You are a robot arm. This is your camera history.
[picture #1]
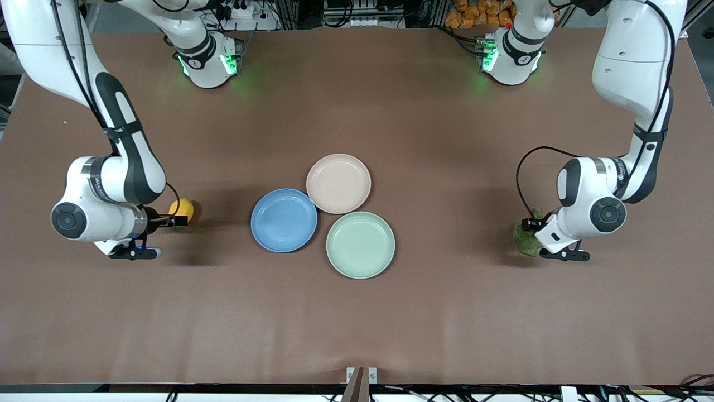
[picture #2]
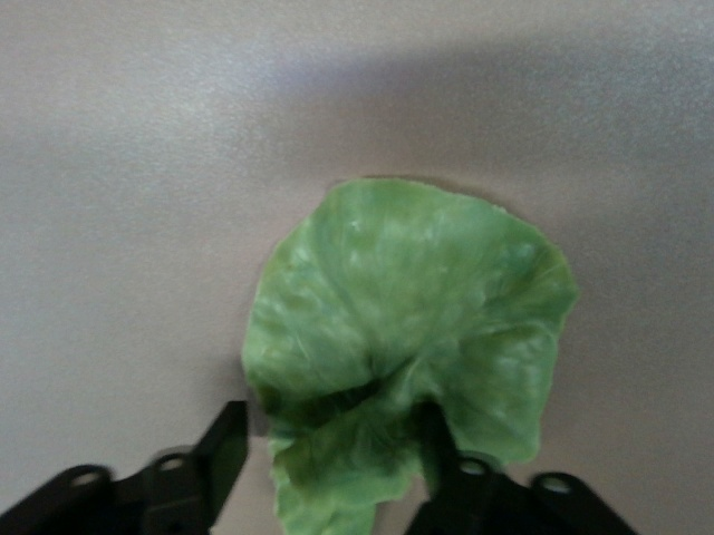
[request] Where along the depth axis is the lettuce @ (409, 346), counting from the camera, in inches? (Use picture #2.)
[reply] 5.3in.
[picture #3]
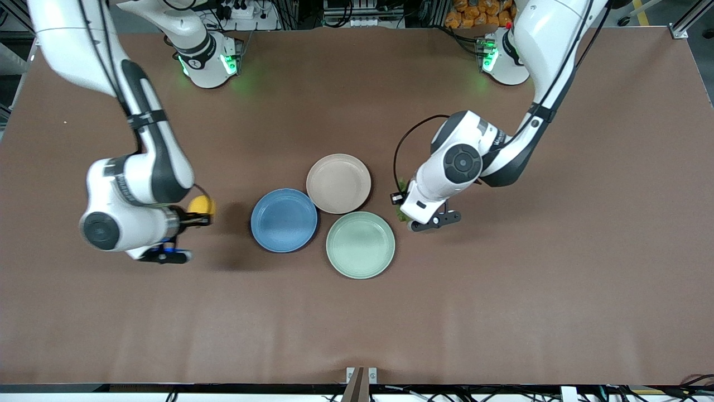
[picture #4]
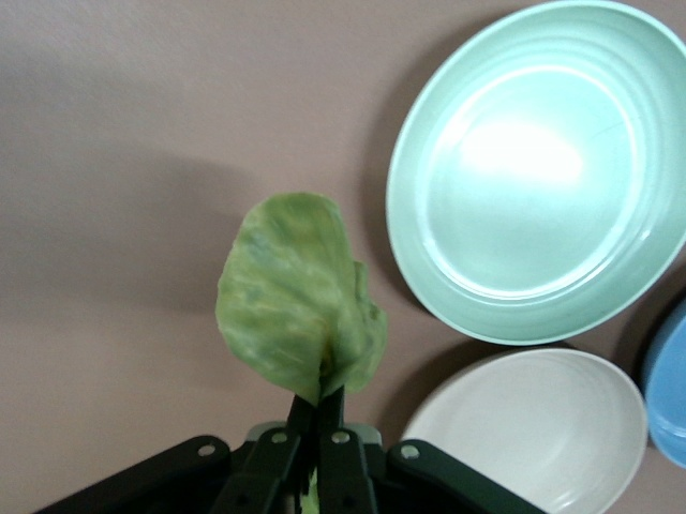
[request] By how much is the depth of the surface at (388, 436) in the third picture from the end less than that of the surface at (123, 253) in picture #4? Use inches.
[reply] 4.2in.
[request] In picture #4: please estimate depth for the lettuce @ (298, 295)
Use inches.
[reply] 5.1in.
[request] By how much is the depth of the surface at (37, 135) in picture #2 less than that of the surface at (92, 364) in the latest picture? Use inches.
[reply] 5.4in.
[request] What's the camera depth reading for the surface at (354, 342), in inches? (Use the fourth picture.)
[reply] 5.2in.
